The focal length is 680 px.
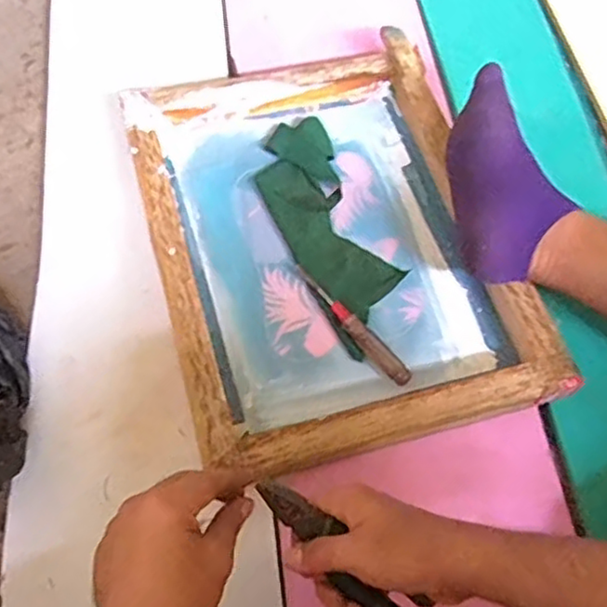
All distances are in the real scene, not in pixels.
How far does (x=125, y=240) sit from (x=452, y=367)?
374 millimetres

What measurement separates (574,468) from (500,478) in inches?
5.04

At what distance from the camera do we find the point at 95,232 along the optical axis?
74.9 centimetres

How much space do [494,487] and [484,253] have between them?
0.802 ft

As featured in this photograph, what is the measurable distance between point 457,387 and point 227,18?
59.1 centimetres

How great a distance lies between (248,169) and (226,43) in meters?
0.219

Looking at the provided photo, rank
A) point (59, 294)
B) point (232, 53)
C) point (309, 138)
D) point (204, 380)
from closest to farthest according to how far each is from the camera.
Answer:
1. point (204, 380)
2. point (59, 294)
3. point (309, 138)
4. point (232, 53)

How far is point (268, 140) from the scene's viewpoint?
798mm

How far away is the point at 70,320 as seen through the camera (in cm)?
69.1

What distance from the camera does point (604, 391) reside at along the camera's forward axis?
666 mm

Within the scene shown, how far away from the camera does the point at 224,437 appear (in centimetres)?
62.3

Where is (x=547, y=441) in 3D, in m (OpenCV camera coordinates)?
(0.231, 0.130, 0.648)

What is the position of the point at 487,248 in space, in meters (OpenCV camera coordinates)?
(0.194, -0.058, 0.716)

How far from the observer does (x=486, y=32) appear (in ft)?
2.997

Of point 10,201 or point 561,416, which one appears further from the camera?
point 10,201

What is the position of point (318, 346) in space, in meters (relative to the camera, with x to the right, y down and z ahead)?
(0.015, 0.043, 0.694)

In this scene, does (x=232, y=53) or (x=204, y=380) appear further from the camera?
(x=232, y=53)

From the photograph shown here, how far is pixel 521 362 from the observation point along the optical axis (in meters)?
0.674

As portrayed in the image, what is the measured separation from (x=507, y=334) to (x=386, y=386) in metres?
0.144

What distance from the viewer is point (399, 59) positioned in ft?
2.675

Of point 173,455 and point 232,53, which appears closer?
point 173,455

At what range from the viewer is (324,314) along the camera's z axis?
0.706 metres

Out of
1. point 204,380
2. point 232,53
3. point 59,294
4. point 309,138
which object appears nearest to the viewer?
point 204,380
